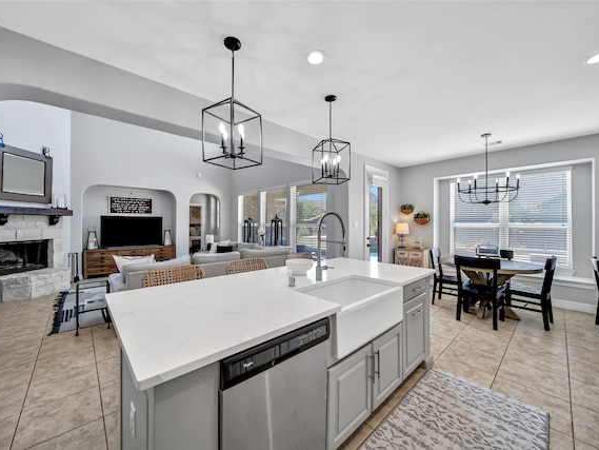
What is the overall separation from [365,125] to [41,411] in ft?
13.5

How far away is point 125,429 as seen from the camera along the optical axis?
1197 millimetres

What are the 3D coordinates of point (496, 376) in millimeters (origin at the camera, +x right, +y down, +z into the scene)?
(1687, 1305, 2291)

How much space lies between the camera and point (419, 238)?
18.2 ft

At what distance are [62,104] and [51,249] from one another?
419 cm

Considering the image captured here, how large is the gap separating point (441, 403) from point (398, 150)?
374 cm

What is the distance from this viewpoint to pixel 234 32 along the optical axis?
1729 millimetres

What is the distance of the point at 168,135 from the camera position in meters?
6.94

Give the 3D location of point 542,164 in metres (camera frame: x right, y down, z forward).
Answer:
(3.79, -0.94, 4.19)

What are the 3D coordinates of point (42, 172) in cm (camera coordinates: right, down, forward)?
(-472, -97, 457)

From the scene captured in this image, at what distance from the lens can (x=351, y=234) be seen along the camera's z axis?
449 cm

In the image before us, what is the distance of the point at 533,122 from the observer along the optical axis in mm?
3335

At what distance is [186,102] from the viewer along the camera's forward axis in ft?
8.31

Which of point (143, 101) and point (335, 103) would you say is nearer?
point (143, 101)

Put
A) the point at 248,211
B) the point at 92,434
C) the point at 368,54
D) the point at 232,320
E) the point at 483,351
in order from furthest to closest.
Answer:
the point at 248,211 > the point at 483,351 > the point at 368,54 > the point at 92,434 > the point at 232,320

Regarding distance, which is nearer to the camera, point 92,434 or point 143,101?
point 92,434

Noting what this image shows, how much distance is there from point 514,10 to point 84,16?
2.64 metres

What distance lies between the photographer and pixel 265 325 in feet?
3.51

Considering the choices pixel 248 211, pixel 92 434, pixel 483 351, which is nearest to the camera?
pixel 92 434

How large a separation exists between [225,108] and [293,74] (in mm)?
997

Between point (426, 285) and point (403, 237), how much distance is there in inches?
142

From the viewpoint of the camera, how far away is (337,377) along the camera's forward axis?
135cm

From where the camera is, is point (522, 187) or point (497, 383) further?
point (522, 187)
